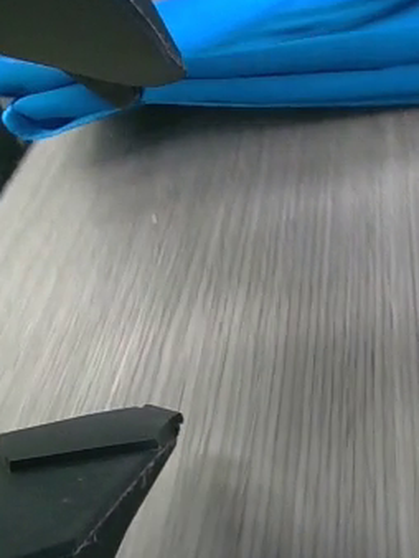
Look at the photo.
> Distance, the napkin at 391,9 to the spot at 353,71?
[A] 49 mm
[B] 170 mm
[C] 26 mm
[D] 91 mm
A
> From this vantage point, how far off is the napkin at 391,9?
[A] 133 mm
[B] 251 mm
B
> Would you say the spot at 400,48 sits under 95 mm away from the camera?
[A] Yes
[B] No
B
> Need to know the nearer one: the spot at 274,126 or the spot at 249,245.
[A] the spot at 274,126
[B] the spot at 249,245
B
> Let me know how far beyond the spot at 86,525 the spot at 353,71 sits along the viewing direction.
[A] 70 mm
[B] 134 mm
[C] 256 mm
B
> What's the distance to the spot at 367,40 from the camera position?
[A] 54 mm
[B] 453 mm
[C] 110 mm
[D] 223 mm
D
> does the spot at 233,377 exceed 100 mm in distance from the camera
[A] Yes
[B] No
A
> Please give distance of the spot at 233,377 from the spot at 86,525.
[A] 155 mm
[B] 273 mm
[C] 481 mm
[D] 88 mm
D
